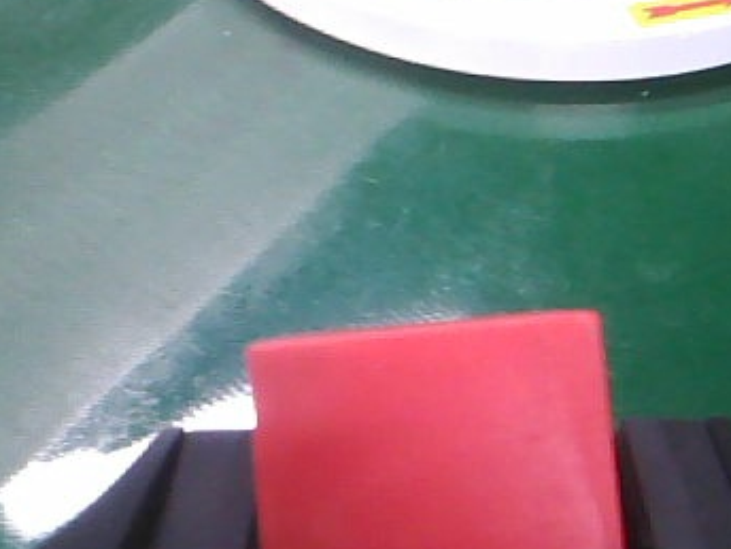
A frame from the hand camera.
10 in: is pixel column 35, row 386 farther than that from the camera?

yep

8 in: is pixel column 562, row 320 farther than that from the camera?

nope

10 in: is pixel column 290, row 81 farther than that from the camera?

yep

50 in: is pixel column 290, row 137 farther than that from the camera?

nope

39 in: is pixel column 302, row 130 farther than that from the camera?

nope

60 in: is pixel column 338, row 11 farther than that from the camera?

nope

